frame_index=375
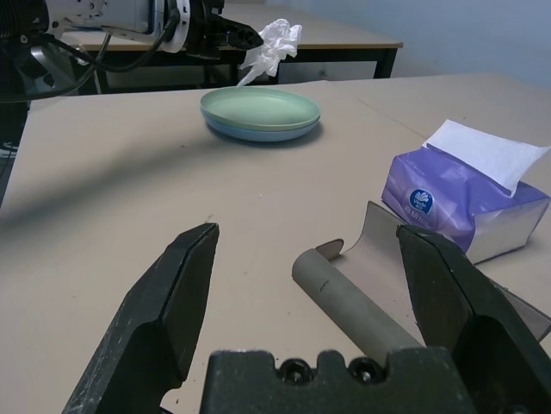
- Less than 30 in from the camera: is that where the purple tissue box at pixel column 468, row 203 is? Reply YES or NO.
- YES
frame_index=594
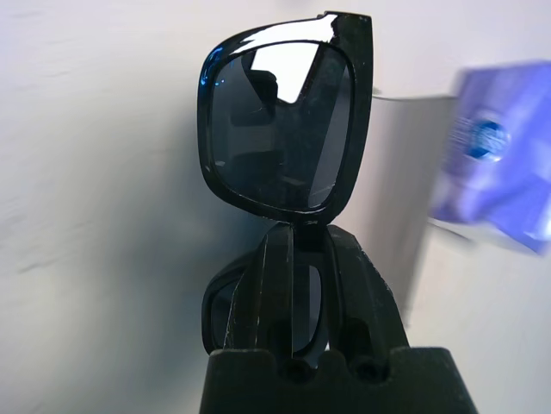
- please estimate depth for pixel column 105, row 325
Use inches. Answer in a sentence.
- From the viewpoint of this photo, pixel column 105, row 325 is 6.1 in away.
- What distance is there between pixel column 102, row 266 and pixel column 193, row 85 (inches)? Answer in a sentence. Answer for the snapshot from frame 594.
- Between pixel column 102, row 266 and pixel column 193, row 85, the distance is 3.6 in.
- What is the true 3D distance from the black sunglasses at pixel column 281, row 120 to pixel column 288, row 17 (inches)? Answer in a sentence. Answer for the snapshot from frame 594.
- The distance separating the black sunglasses at pixel column 281, row 120 and pixel column 288, row 17 is roughly 3.6 in.
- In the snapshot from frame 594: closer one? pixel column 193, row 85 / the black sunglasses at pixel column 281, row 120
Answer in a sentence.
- Of the two, pixel column 193, row 85 and the black sunglasses at pixel column 281, row 120, the one nearest the camera is the black sunglasses at pixel column 281, row 120.
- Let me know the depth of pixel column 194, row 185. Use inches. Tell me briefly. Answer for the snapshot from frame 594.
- The depth of pixel column 194, row 185 is 6.4 in.
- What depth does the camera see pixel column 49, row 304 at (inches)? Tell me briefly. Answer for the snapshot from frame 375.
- Pixel column 49, row 304 is at a depth of 9.3 in.
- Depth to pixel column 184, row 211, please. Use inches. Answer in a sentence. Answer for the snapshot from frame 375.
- As far as I can tell, pixel column 184, row 211 is 13.3 in from the camera.
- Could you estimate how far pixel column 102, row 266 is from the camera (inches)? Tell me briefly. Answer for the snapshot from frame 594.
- The depth of pixel column 102, row 266 is 5.9 in.
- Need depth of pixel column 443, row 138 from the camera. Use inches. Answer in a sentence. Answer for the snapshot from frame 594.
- From where the picture was taken, pixel column 443, row 138 is about 7.0 in away.
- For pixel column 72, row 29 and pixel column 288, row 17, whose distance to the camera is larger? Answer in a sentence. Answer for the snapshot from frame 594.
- Comparing pixel column 288, row 17 and pixel column 72, row 29, the more distant object is pixel column 288, row 17.
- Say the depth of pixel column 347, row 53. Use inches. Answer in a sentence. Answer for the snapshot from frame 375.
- The distance from the camera to pixel column 347, row 53 is 49.1 in.
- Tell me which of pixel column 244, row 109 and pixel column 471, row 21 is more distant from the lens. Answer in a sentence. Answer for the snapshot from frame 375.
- Between pixel column 244, row 109 and pixel column 471, row 21, the one lying at greater depth is pixel column 471, row 21.
